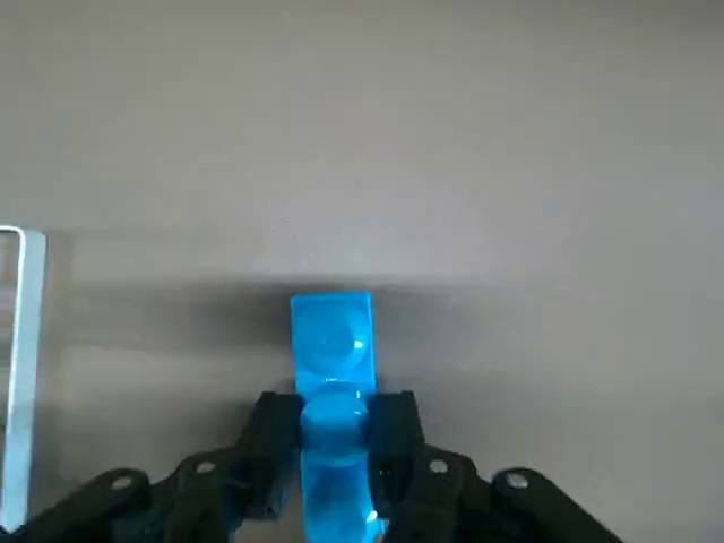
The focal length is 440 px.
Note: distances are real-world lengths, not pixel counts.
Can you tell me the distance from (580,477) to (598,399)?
3.9cm

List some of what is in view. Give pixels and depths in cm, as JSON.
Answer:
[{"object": "blue block", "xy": [332, 352], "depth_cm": 14.1}]

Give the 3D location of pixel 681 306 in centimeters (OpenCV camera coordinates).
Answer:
(15.7, 1.5, 21.5)

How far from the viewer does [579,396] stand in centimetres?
21.1

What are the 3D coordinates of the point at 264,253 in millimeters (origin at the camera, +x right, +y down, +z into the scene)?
(-48, -11, 208)

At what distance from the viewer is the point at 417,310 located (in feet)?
0.688

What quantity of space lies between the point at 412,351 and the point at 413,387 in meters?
0.017

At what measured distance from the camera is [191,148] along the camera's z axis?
8.19 inches

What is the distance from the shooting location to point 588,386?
21.2 centimetres

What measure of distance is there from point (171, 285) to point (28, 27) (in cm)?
14.0

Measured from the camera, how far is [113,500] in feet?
0.284

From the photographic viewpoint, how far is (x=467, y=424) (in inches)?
8.21

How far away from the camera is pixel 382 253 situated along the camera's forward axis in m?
0.210

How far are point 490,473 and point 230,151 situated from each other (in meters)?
0.198

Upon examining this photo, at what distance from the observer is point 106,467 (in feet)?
0.664
